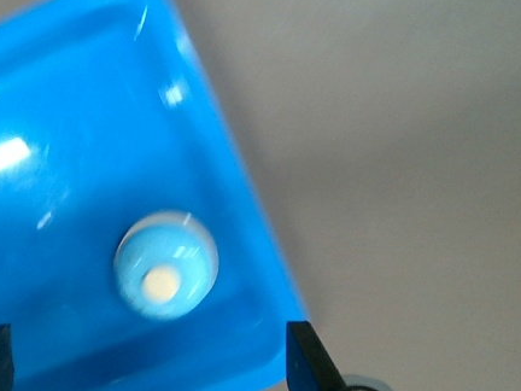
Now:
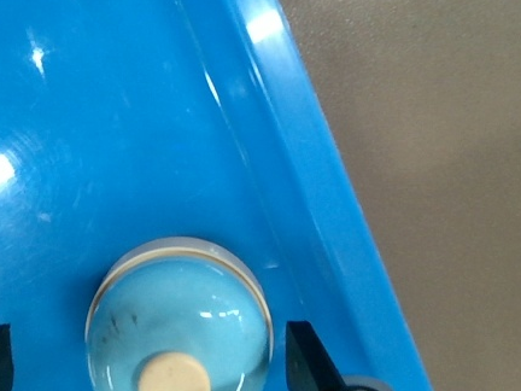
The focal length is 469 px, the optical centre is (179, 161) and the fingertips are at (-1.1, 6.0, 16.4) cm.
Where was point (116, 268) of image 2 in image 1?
[131, 229]
